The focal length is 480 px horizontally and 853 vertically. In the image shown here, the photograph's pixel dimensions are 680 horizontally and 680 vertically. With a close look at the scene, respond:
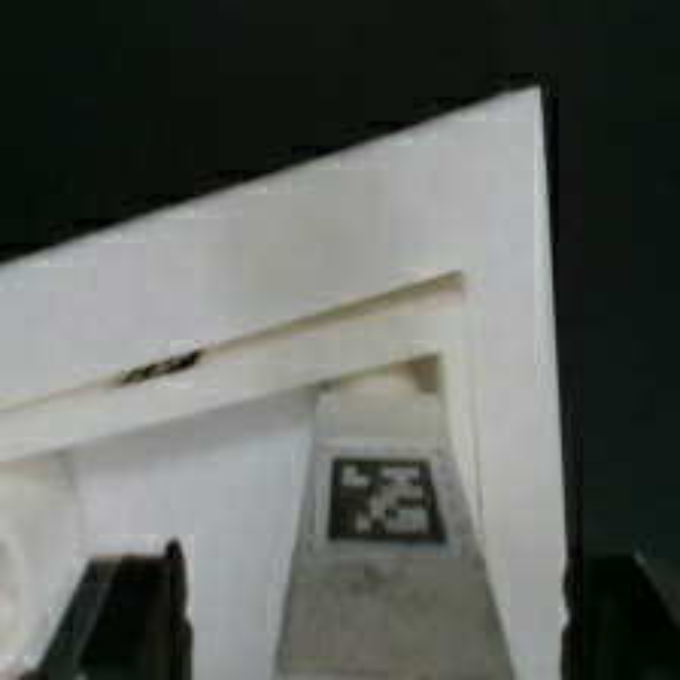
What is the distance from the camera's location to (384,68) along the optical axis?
0.138 metres

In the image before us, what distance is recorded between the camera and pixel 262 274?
121 mm

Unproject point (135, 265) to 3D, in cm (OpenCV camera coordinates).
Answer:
(-5.3, -1.0, 12.2)

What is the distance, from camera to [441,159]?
0.377ft

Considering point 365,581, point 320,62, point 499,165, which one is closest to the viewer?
point 365,581

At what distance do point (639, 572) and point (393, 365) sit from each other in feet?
0.204

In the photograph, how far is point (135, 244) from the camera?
12.1 cm

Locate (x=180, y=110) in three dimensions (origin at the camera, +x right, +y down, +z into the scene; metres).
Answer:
(-0.049, -0.037, 0.143)

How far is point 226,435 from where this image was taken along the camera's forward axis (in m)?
0.154

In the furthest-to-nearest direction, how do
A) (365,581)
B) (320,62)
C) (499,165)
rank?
(320,62) → (499,165) → (365,581)

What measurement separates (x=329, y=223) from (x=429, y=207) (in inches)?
0.97

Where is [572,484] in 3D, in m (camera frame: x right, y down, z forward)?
(0.072, 0.027, 0.153)

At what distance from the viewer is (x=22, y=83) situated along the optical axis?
143mm

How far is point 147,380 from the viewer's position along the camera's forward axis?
12.6 centimetres

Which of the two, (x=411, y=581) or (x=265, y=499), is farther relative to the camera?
(x=265, y=499)

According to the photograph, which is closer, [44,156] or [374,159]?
[374,159]

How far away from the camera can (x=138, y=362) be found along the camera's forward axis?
0.126 m

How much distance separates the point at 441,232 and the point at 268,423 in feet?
0.220

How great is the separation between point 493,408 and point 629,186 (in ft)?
0.194

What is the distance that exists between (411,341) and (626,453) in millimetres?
80

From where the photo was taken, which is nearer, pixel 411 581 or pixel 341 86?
pixel 411 581

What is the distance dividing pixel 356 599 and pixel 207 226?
7.1 centimetres

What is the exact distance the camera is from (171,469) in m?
0.157
